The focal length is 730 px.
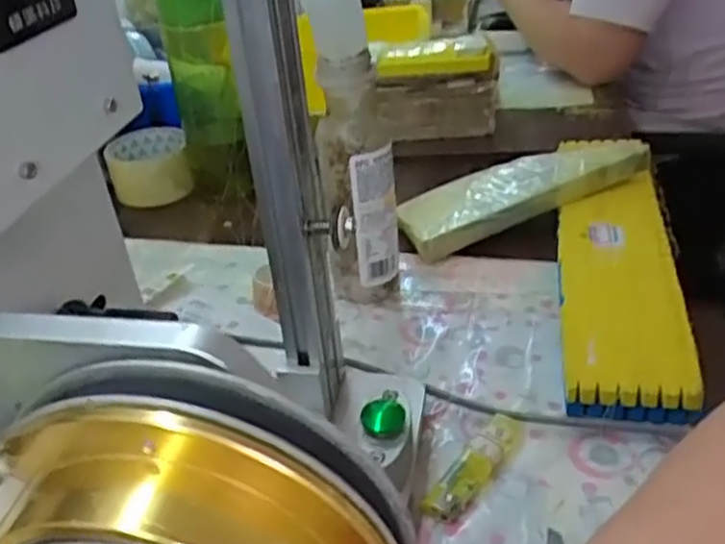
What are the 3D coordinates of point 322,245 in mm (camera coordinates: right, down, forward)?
(-20, -13, 366)

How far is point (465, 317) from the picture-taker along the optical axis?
20.54 inches

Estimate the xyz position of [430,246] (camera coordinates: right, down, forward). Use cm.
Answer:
(5.4, -2.0, 58.1)

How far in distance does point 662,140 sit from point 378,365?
59.5 centimetres

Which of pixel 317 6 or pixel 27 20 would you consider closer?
pixel 27 20

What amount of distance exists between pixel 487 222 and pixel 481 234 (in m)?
0.01

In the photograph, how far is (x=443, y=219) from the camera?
593 millimetres

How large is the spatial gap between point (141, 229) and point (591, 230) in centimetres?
42.9

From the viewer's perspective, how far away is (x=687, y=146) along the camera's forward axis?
0.91 m

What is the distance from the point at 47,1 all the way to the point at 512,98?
24.69 inches

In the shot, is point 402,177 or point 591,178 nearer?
point 591,178

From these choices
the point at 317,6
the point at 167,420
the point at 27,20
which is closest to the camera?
the point at 167,420

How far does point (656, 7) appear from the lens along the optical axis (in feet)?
2.47

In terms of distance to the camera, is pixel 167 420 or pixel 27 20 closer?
pixel 167 420

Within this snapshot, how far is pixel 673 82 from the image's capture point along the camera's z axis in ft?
2.84

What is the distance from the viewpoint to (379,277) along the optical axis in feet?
1.76

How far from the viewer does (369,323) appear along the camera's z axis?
529 millimetres

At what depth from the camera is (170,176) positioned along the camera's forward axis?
2.313 ft

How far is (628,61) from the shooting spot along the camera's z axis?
1.05m

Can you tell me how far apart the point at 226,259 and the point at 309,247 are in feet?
0.89

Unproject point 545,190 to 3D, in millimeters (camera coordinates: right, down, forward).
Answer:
(150, -66, 599)

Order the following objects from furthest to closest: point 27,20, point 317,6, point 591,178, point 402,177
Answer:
1. point 402,177
2. point 591,178
3. point 317,6
4. point 27,20

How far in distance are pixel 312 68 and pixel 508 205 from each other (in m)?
0.20
